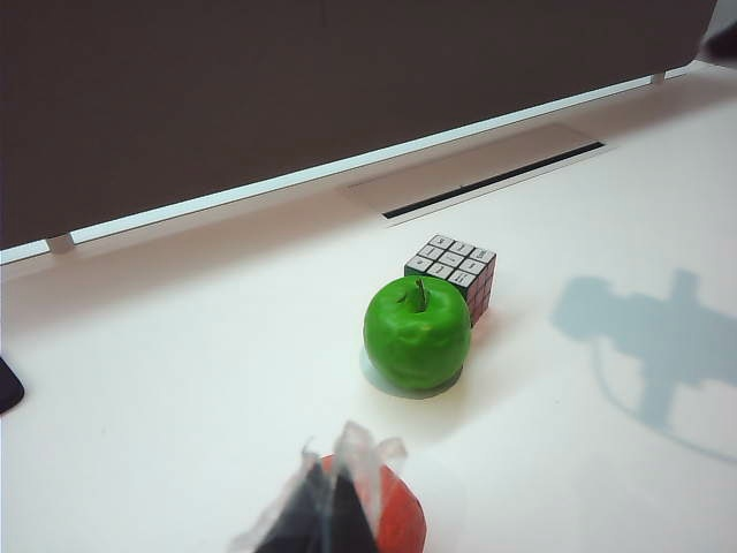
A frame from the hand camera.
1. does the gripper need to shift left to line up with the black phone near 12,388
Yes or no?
yes
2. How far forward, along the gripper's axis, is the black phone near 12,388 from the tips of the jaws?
23.0 centimeters
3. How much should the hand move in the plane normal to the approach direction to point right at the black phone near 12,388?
left by 26.2 centimeters, then down by 17.9 centimeters
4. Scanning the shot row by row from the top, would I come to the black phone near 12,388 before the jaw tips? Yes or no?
yes
